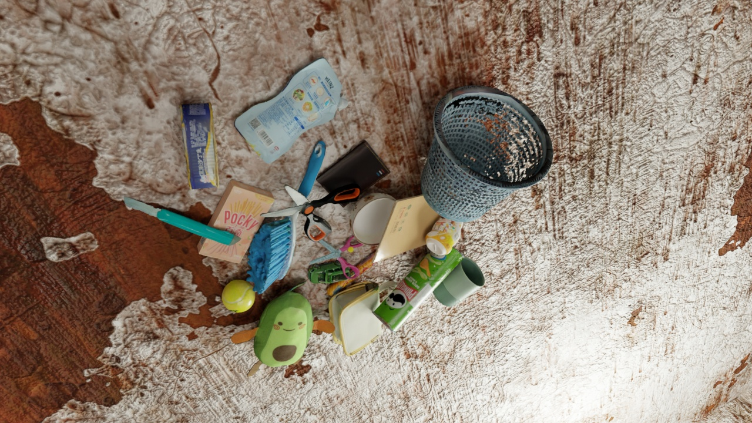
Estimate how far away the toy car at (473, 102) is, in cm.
105.2
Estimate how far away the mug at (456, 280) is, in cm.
128.9
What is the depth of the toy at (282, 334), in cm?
116.8
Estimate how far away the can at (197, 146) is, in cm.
87.7
